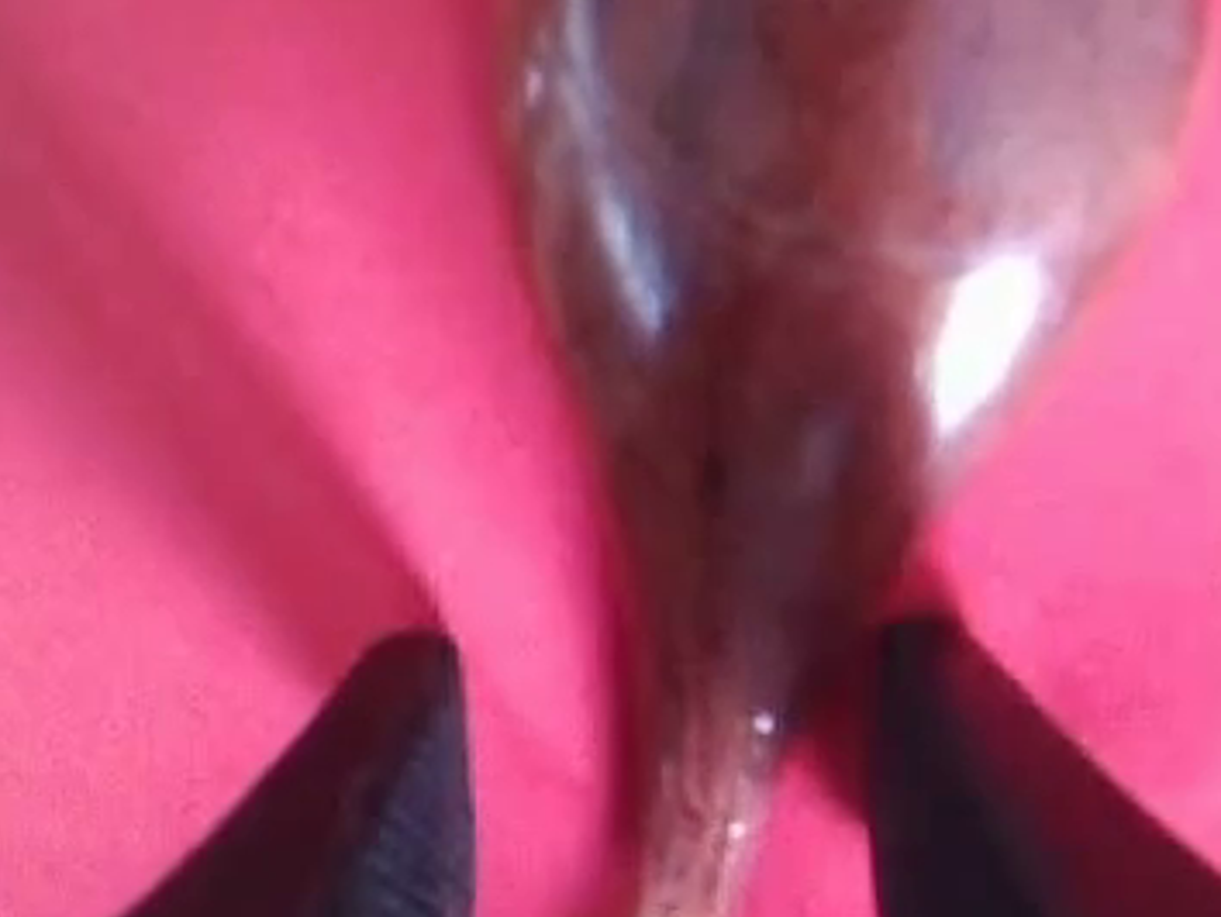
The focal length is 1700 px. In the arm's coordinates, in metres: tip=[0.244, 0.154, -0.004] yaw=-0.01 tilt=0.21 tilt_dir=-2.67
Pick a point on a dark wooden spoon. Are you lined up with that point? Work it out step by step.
Dark wooden spoon: at (846, 108)
Where the gripper would land: (670, 757)
Offset right in the image ~ 0.008 m
Offset up in the image ~ 0.052 m
Image right, in the arm's axes = (cos(yaw), sin(yaw)) = (cos(-0.01), sin(-0.01)) = (1.000, -0.010)
Image up, in the arm's axes = (-sin(yaw), cos(yaw)) = (0.010, 1.000)
Move = offset right * image right + offset up * image up = 0.008 * (1.000, -0.010) + 0.052 * (0.010, 1.000) = (0.009, 0.052) m
New position = tip + move = (0.244, 0.154) + (0.009, 0.052) = (0.253, 0.206) m
Length of the move = sqrt(0.009**2 + 0.052**2) = 0.053 m
Lined up (within 0.02 m)? 0.053 >= 0.02, so no
